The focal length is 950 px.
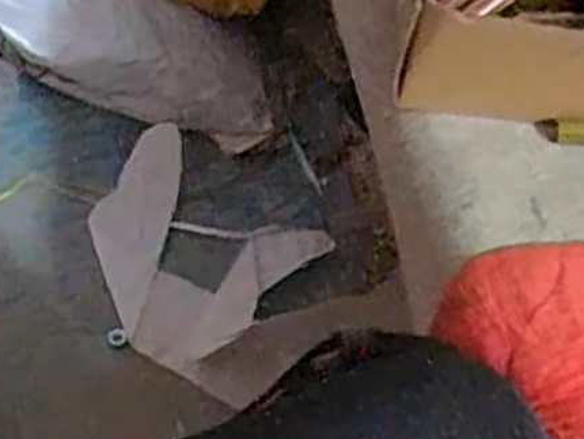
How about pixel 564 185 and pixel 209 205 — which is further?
pixel 209 205

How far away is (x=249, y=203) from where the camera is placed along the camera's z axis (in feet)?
3.284

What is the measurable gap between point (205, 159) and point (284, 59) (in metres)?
0.141

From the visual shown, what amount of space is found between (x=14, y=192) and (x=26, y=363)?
0.642 ft

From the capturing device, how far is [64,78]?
3.248 ft

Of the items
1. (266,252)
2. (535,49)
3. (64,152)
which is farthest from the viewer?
(64,152)

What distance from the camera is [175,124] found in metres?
0.997

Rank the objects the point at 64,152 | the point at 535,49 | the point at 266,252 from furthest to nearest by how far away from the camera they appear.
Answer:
1. the point at 64,152
2. the point at 266,252
3. the point at 535,49

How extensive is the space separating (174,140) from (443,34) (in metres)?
0.573

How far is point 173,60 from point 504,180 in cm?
58.3

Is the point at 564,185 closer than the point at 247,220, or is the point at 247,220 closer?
the point at 564,185

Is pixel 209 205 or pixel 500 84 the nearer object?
pixel 500 84

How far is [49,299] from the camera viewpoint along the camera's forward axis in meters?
0.920

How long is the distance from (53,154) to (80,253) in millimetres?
127

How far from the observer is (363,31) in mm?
732

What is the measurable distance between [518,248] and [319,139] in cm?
61.8

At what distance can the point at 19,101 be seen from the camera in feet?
3.290

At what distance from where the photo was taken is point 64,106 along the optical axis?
1.014 metres

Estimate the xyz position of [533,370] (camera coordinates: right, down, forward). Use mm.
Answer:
(95, 59, 399)

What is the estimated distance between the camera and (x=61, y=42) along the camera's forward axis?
3.159 ft

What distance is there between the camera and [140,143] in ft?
3.221

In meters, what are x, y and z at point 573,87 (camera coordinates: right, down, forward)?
(0.133, -0.064, 0.466)

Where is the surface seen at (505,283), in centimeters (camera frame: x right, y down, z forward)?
(9.0, 2.6, 42.2)
